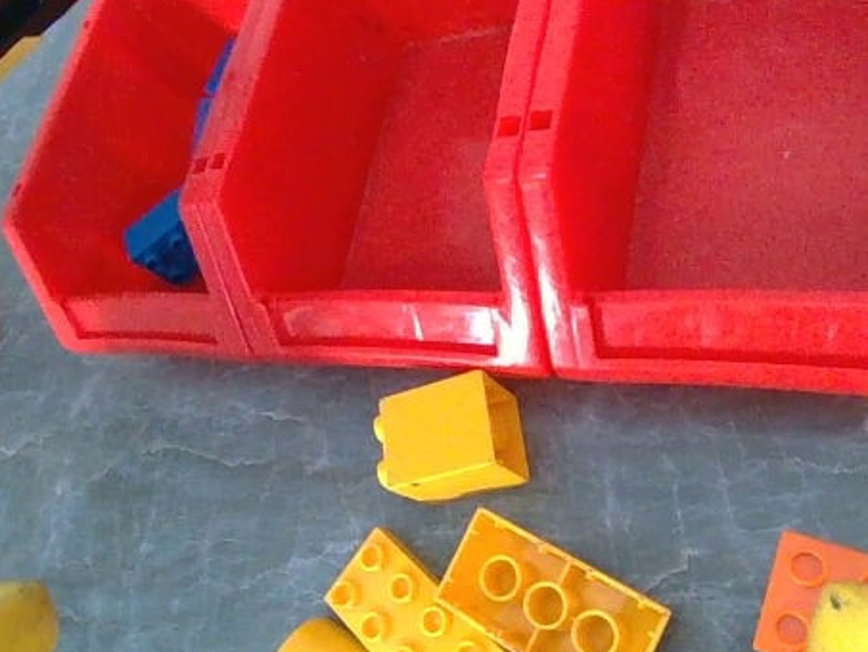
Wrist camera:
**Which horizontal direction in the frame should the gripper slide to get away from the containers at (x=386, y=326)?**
right

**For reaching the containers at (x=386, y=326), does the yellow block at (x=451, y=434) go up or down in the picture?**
up

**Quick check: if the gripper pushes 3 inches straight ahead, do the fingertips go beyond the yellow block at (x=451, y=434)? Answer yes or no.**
no

